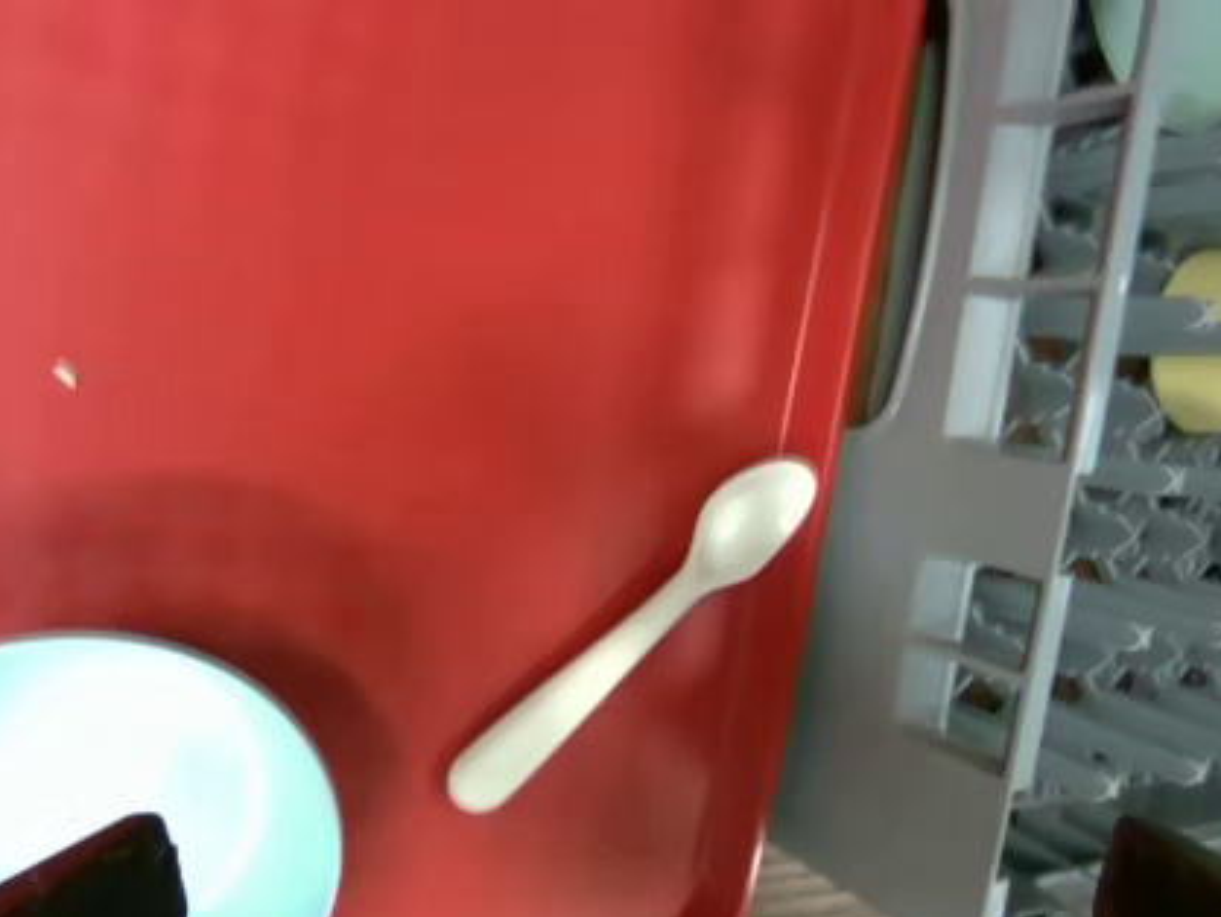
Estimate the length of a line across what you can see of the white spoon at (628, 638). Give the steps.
Actual span ≈ 15.9 cm
Edge pixels: (460, 807), (805, 462)
Span in pixels = sqrt((805 - 460)^2 + (807 - 462)^2) = 488 px
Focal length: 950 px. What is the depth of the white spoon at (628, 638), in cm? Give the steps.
Distance = focal length * actual span / span in pixels = 950 * 15.9 / 488 = 31.0 cm
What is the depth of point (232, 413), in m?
0.247
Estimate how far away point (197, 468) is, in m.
0.246
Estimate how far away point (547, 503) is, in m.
0.295
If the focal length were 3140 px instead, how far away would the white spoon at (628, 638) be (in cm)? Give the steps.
Distance = focal length * actual span / span in pixels = 3140 * 15.9 / 488 = 102.3 cm
